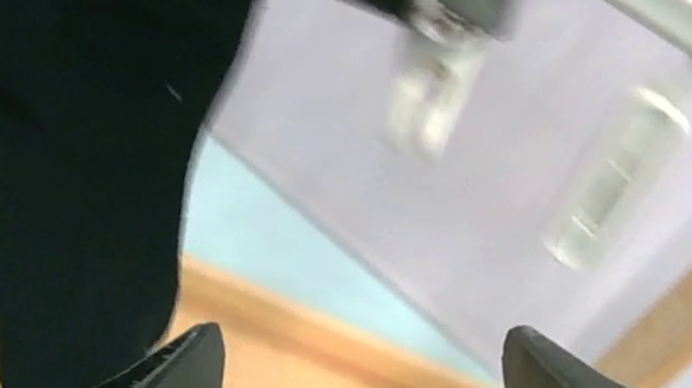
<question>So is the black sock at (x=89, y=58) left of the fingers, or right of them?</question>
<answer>Left.</answer>
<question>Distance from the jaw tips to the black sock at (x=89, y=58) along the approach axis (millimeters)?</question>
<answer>Roughly 82mm.</answer>
